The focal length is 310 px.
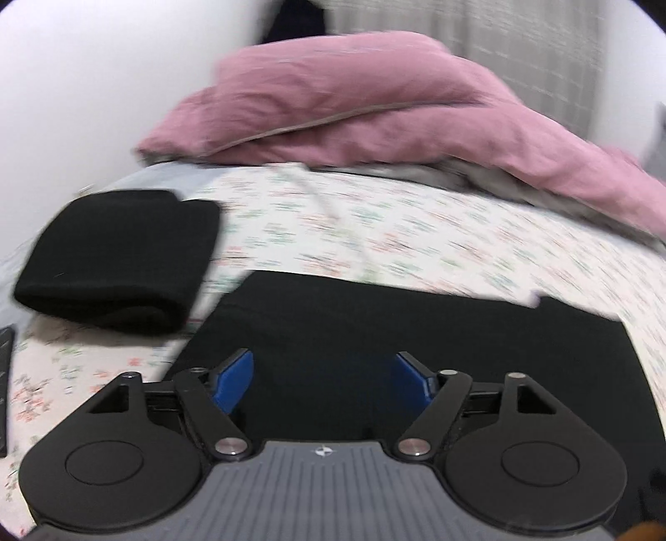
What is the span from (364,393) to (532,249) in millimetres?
381

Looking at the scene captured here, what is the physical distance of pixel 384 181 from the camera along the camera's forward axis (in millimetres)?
573

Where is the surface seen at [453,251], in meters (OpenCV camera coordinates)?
(0.173, -0.045, 0.387)

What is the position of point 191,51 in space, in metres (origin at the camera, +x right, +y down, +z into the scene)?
(-0.667, -1.175, 1.126)

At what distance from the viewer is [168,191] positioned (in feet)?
1.38

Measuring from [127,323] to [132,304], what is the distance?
0.02 metres

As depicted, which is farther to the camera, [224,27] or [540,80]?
[540,80]

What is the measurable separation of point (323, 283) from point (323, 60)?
21.18 inches

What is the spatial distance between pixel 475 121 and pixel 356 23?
1.91 m

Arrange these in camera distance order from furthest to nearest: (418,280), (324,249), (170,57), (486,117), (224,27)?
(224,27) > (170,57) > (486,117) > (324,249) > (418,280)

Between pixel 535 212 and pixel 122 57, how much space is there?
58.72 inches

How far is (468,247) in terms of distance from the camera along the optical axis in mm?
396

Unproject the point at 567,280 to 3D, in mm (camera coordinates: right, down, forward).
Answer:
(352, -6, 347)

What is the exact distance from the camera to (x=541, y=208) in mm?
547

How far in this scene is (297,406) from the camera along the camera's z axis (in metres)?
0.19

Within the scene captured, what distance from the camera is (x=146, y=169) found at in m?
0.60

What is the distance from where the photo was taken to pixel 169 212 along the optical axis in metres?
0.37

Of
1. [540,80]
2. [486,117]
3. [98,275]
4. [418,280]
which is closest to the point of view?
[98,275]

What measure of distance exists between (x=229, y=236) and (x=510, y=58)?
2329mm

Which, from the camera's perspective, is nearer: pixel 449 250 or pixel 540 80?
pixel 449 250

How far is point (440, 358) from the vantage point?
23.2 cm

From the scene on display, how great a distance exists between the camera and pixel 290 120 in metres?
0.57

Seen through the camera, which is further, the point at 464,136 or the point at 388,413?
the point at 464,136
